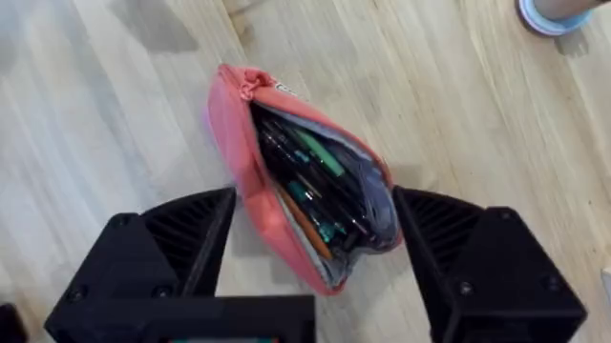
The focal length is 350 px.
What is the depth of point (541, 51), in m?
0.38
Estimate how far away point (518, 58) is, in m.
0.38
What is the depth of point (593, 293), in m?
0.38
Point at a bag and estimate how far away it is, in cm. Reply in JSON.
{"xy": [246, 93], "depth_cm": 26.4}
